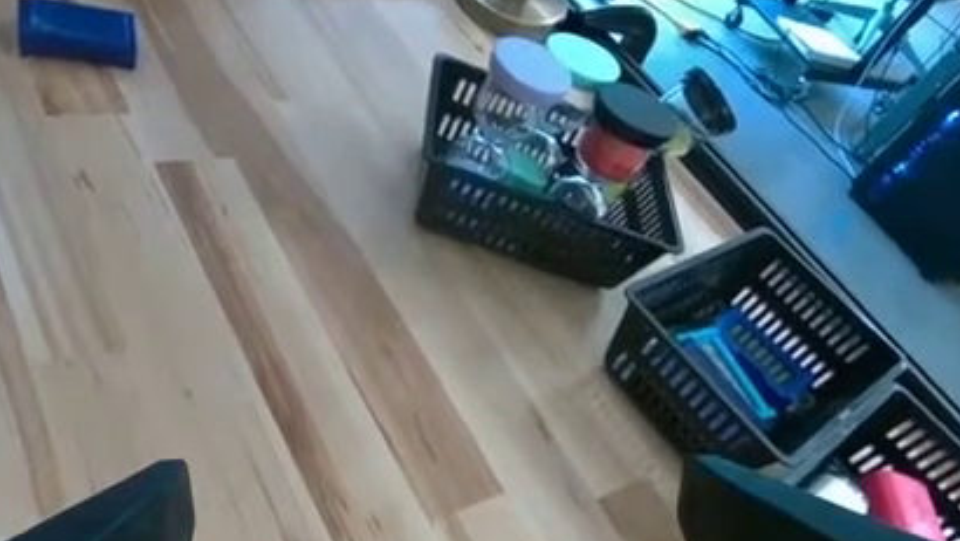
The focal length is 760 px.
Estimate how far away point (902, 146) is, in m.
2.550
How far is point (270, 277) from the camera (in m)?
0.377
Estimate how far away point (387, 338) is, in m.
0.380
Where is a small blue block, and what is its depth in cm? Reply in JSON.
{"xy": [73, 31], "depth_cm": 41.6}
